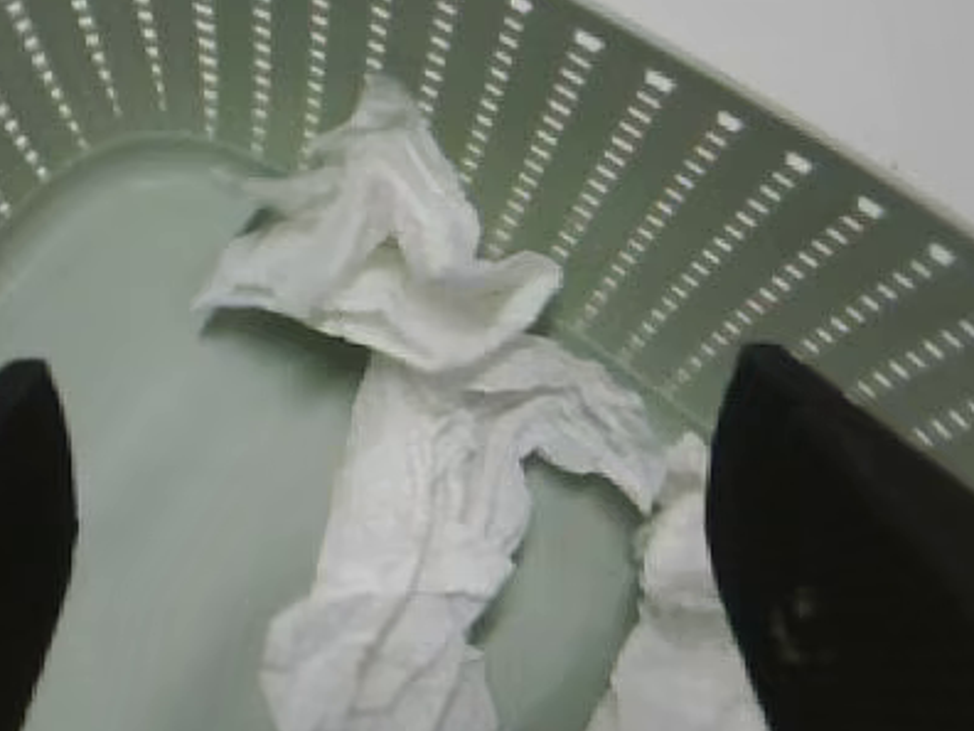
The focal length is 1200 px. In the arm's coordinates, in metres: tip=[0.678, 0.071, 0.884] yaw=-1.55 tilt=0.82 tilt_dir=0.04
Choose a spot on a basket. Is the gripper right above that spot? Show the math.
Basket: at (102, 1)
Spot straight below the gripper: (403, 565)
Gap right in the picture: about -0.051 m
Gap up in the picture: about 0.091 m
Picture right, in the arm's axes = (cos(yaw), sin(yaw)) = (cos(-1.55), sin(-1.55)) = (0.021, -1.000)
Picture up, in the arm's axes = (-sin(yaw), cos(yaw)) = (1.000, 0.021)
Move = gap right * picture right + gap up * picture up = -0.051 * (0.021, -1.000) + 0.091 * (1.000, 0.021) = (0.090, 0.053) m
New position = tip + move = (0.678, 0.071) + (0.090, 0.053) = (0.768, 0.124) m
Distance to move = sqrt(0.090^2 + 0.053^2) = 0.104 m
Lined up (within 0.02 m)? 0.104 >= 0.02, so no
